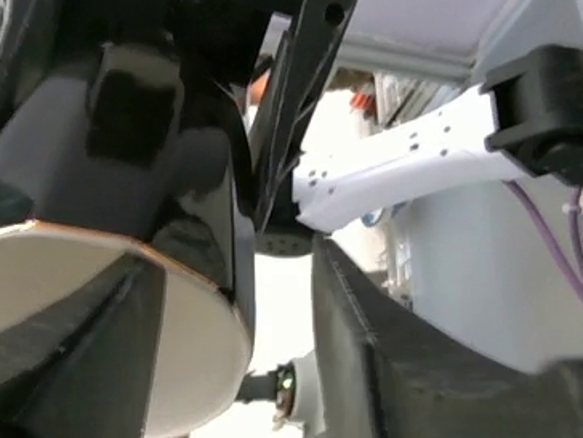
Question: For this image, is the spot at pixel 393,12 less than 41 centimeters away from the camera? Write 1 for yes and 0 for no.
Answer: 0

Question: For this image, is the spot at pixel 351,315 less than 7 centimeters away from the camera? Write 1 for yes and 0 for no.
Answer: 0

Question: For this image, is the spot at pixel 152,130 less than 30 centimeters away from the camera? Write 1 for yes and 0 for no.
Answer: 1

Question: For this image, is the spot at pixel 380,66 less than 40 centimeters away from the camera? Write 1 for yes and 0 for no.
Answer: 0

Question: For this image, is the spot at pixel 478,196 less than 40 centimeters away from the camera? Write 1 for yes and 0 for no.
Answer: 0

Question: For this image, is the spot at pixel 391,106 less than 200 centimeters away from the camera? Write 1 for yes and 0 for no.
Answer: 1

